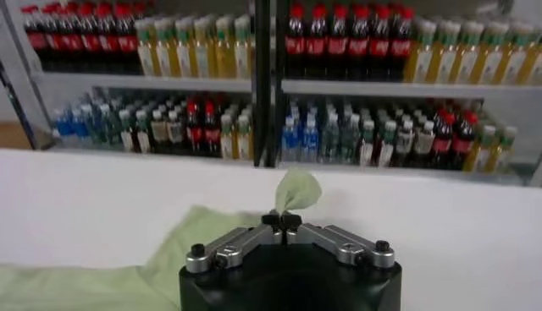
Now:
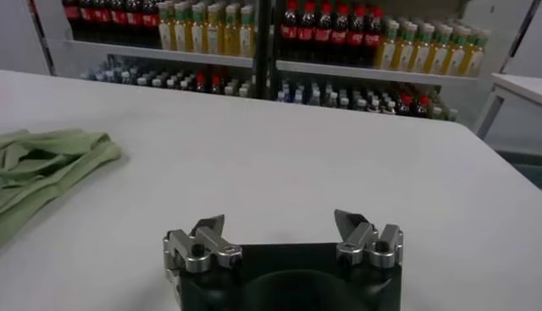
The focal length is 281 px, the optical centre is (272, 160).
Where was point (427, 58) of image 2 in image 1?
[474, 66]
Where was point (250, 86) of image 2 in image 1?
[252, 112]
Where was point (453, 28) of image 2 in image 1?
[509, 25]
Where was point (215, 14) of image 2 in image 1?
[204, 30]
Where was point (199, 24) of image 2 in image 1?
[185, 44]
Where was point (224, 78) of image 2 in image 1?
[221, 104]
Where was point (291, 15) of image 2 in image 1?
[297, 25]
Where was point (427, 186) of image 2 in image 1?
out of view
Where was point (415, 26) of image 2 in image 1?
[457, 27]
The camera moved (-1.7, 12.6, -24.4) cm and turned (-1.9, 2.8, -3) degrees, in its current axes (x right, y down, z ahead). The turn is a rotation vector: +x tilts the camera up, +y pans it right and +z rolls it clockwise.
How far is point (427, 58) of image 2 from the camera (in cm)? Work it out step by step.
In image 1: (474, 66)
Lens distortion: small
With the camera's turn undone = (474, 66) rotated by (1.9, -2.8, 3) degrees = (461, 69)
Shift in x = 461 - 427 = 34 px
Pixels from centre = 461 - 272 = 189 px
Depth = (focal length * move right - pixels from centre * move ahead) / shift = (281 * (-1.7) - 189 * (-24.4)) / 34 = (-477.7 - (-4611.6)) / 34 = 4133.9 / 34 = 121.6 cm
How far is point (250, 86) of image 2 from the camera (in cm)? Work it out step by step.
In image 1: (252, 112)
Lens distortion: small
With the camera's turn undone = (252, 112) rotated by (1.9, -2.8, 3) degrees = (241, 101)
Shift in y = 101 - 86 = 15 px
Pixels from centre = 101 - 160 = -59 px
Depth = (focal length * move down - pixels from centre * move ahead) / shift = (281 * 12.6 - (-59) * (-24.4)) / 15 = (3540.6 - 1439.6) / 15 = 2101 / 15 = 140.1 cm
